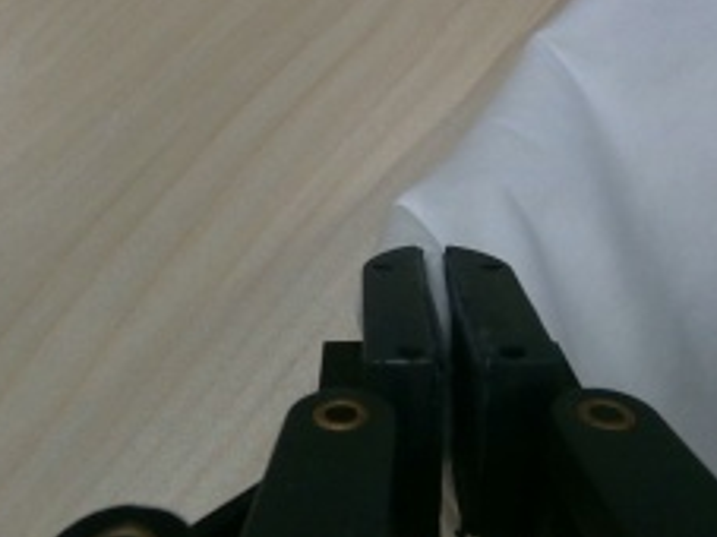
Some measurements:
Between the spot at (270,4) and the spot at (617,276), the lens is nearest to the spot at (617,276).
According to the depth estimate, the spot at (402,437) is 8 centimeters from the camera.
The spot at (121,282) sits 18 centimeters from the camera.
